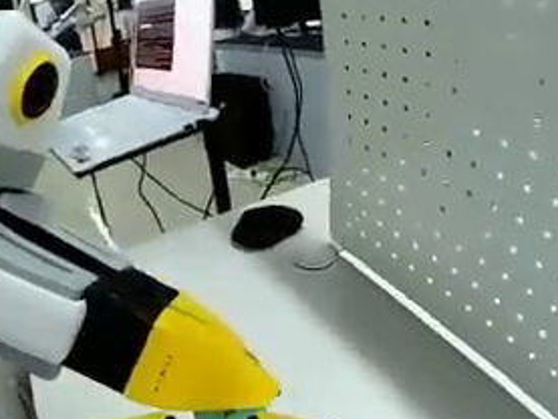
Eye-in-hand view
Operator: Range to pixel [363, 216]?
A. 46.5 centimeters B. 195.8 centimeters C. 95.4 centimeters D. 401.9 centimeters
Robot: A.
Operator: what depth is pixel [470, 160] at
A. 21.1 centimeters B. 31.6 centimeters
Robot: B.
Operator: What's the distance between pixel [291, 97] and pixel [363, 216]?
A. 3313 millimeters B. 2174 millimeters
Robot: B.
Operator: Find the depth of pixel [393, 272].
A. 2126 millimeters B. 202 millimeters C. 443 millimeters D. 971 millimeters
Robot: C.
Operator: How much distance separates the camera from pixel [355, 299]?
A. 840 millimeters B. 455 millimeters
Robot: B.
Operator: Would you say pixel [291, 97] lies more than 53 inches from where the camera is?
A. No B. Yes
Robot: B.
